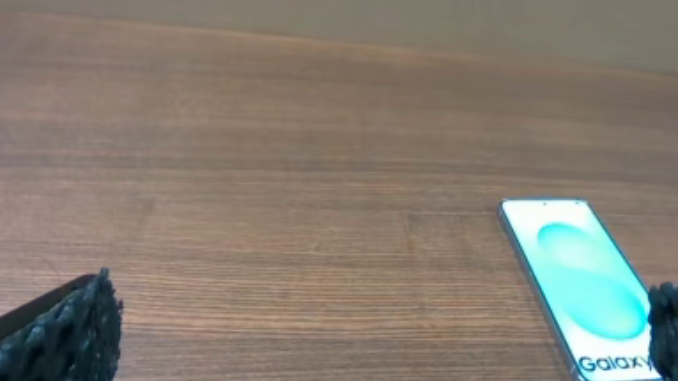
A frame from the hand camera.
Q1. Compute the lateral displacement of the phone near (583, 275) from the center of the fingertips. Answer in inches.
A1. 4.5 inches to the right

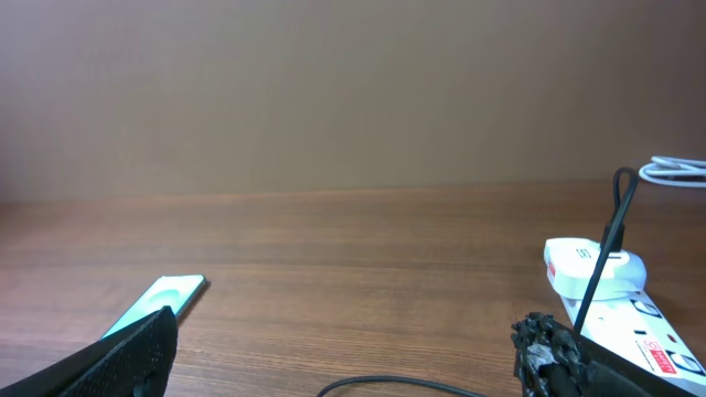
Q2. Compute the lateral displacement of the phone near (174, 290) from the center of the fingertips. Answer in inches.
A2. 8.2 inches to the left

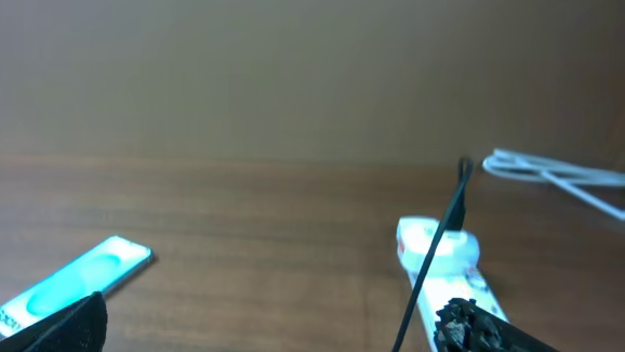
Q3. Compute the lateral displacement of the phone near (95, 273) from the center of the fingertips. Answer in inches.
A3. 7.2 inches to the left

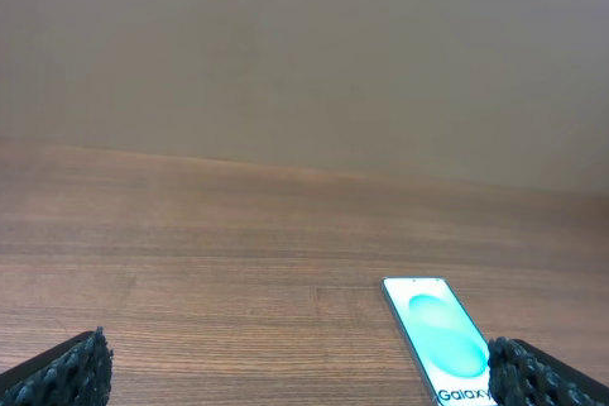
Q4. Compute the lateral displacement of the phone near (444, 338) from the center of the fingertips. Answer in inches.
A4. 4.5 inches to the right

